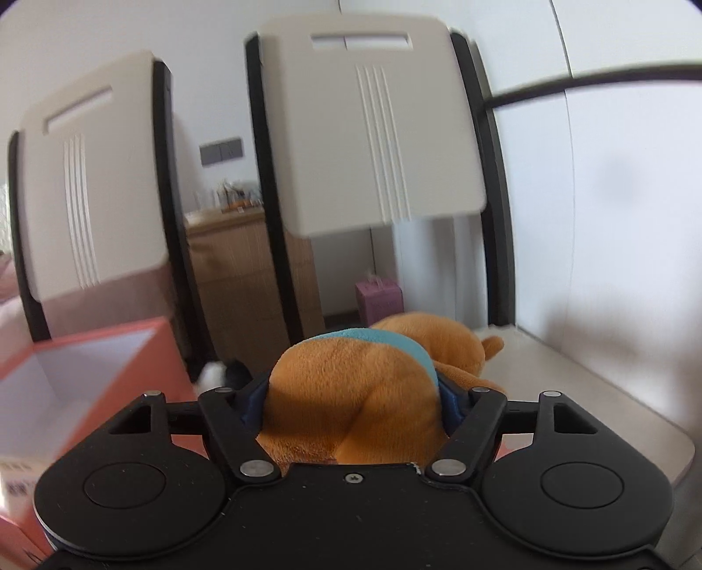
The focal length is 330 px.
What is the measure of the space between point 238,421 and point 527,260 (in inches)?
17.70

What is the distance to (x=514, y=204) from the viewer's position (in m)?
0.424

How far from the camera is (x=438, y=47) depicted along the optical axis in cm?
37.4

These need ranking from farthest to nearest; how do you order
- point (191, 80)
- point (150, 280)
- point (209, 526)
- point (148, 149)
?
1. point (191, 80)
2. point (150, 280)
3. point (148, 149)
4. point (209, 526)

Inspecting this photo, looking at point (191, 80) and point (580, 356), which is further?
point (191, 80)

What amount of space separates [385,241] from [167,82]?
91.1cm

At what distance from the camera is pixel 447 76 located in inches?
15.21

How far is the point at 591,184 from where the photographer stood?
27.4 centimetres

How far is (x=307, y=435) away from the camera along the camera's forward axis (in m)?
0.095

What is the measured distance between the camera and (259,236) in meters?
0.821

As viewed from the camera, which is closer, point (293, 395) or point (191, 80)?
point (293, 395)

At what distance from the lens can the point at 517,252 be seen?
441mm

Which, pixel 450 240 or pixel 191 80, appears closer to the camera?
pixel 450 240

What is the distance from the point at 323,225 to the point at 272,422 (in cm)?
32.4

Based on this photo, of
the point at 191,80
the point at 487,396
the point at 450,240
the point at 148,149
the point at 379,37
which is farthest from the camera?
the point at 191,80

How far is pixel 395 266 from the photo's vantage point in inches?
42.84

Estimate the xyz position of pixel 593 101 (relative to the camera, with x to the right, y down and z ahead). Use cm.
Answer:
(24.9, -20.4, 22.9)

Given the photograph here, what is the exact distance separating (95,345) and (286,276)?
0.960ft

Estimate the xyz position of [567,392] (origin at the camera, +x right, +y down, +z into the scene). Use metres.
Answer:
(0.228, 0.106, 0.290)

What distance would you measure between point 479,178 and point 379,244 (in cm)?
80.5

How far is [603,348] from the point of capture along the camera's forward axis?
0.293m

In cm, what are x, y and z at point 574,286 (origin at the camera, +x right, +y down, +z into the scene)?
(26.4, -1.1, 33.3)

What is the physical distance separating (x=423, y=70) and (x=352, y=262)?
95.2 centimetres
